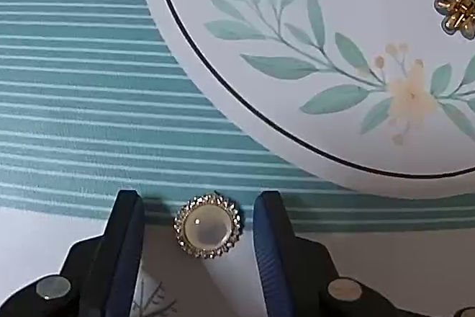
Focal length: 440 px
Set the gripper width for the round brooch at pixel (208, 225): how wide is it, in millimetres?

around 20 mm

